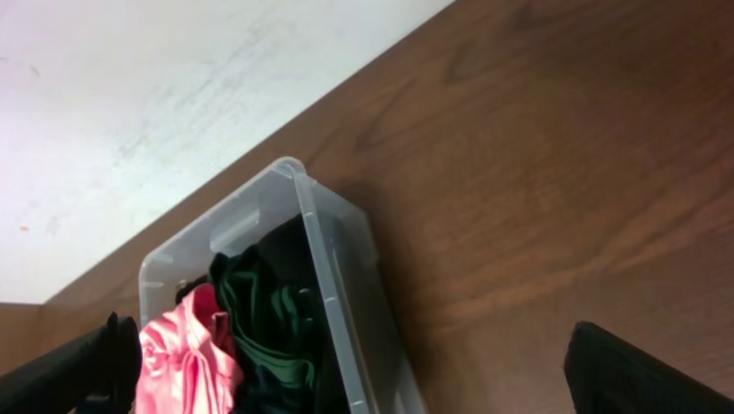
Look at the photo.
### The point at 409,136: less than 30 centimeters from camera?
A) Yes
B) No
B) No

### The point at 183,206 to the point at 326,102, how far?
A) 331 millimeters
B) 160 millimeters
A) 331 millimeters

